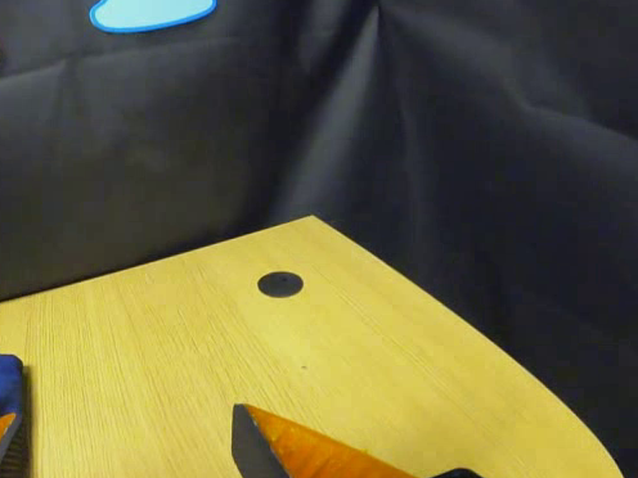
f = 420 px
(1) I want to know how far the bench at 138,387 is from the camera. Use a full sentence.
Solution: The camera sees the bench at 138,387 at a depth of 353 mm.
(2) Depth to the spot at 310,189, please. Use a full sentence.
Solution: From the viewpoint of this photo, the spot at 310,189 is 696 mm away.
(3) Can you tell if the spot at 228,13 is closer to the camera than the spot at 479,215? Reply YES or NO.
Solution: YES
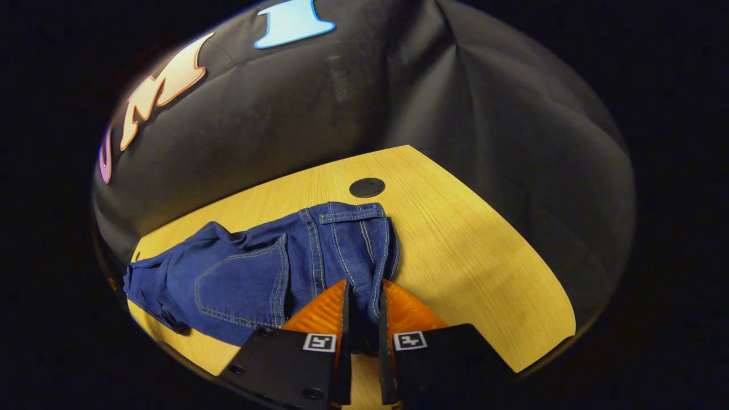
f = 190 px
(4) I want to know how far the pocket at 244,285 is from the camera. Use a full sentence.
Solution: The camera sees the pocket at 244,285 at a depth of 136 mm.
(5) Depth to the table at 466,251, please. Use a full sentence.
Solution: From the viewpoint of this photo, the table at 466,251 is 151 mm away.
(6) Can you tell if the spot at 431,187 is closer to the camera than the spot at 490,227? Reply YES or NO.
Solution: NO
